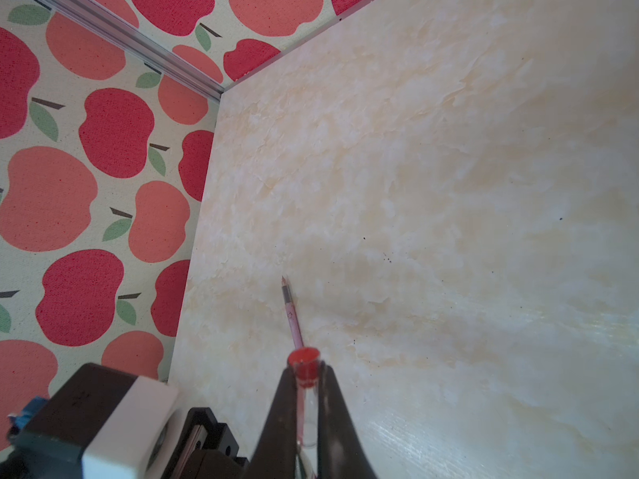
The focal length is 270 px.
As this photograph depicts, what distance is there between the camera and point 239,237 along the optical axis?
0.524 m

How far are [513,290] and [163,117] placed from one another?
2.488ft

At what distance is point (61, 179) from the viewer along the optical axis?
0.501 meters

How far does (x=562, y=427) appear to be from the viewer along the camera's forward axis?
0.700 ft

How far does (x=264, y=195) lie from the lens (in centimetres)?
49.2

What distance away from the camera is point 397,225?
1.043ft

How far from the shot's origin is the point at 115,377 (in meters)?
0.111

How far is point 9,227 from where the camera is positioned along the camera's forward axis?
1.486 ft

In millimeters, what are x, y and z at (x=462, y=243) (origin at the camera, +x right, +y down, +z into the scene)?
(140, 3, 272)

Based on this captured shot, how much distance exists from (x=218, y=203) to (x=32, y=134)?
35.0 cm

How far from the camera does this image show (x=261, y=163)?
516mm

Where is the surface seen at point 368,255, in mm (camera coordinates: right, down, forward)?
(60, 18, 336)

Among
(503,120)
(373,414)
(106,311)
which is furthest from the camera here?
(106,311)

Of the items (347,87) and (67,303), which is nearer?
(347,87)

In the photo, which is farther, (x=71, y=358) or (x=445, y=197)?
(x=71, y=358)

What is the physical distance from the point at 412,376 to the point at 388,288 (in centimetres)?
8.5

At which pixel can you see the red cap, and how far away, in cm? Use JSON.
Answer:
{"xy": [305, 368], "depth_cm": 9.2}

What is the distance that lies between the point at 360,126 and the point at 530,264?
24.8 cm
